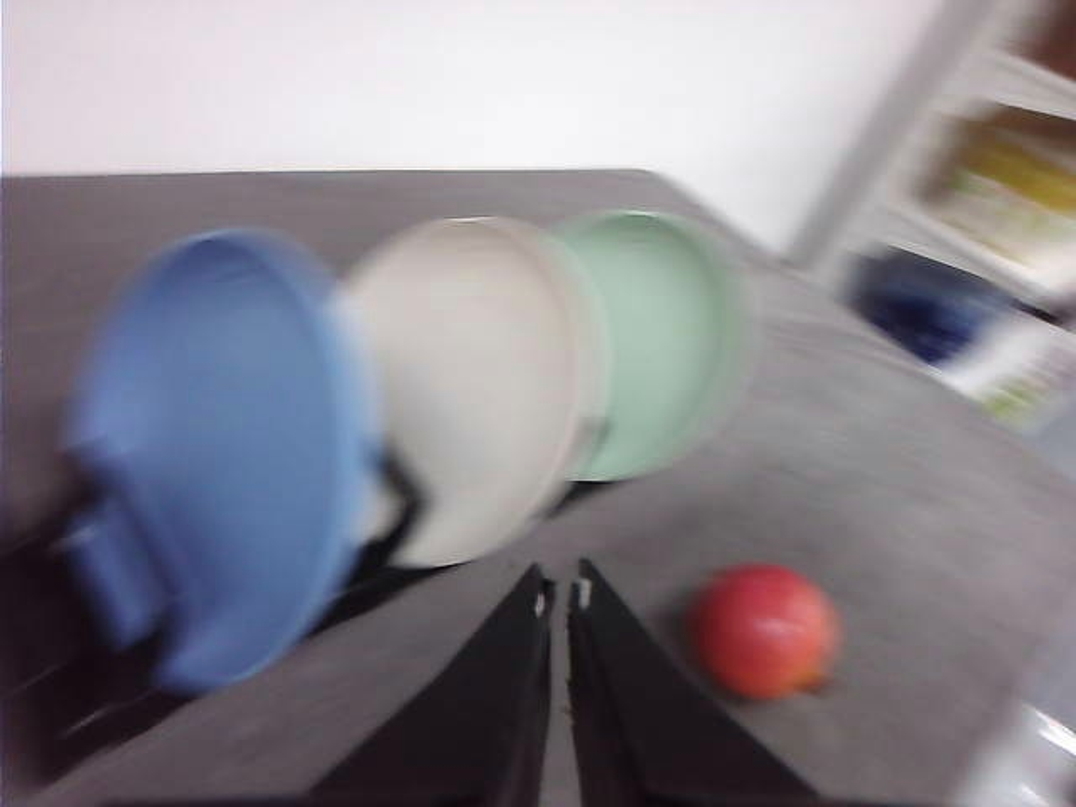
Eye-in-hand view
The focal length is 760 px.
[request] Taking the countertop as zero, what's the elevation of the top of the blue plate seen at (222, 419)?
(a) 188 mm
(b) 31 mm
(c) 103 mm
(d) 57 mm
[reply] a
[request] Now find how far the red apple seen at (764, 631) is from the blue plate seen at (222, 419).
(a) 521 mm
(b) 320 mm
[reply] b
